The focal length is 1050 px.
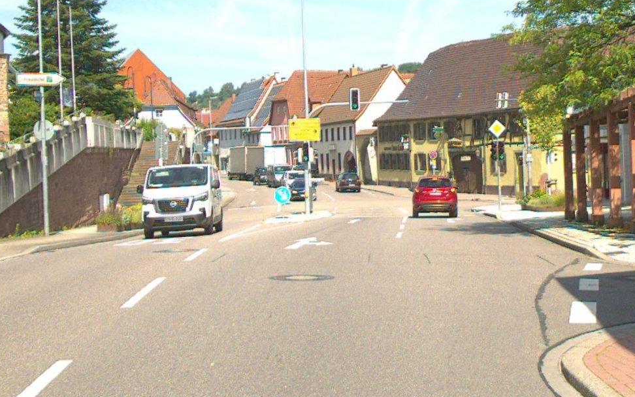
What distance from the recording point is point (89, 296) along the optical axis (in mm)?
12380

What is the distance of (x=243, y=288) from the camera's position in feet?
41.7

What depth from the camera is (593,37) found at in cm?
2405

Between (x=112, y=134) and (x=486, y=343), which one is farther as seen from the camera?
(x=112, y=134)

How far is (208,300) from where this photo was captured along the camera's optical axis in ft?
38.1

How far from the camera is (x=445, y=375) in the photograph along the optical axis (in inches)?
291

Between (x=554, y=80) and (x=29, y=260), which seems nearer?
(x=29, y=260)

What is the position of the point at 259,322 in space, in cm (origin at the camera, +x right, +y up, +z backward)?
(-54, -110, -998)

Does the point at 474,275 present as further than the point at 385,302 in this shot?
Yes

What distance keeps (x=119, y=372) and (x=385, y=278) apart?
20.4 feet

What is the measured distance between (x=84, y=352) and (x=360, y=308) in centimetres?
311

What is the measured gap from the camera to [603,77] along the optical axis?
25.3 meters

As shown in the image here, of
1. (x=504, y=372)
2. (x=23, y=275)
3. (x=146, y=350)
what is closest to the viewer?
(x=504, y=372)

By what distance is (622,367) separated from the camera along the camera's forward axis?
7.26 m

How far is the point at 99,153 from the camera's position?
50380 millimetres

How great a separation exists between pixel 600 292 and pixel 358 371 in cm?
538

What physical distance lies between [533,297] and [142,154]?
5817cm

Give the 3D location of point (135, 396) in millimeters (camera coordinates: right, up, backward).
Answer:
(-1165, -1216, -6945)

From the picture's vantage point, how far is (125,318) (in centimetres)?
1028

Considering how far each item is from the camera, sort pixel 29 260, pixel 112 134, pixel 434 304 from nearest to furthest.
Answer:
1. pixel 434 304
2. pixel 29 260
3. pixel 112 134

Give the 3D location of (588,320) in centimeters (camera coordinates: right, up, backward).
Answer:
(254, -109, -978)

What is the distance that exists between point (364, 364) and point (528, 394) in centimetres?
147

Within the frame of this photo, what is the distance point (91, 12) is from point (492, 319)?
6596 cm
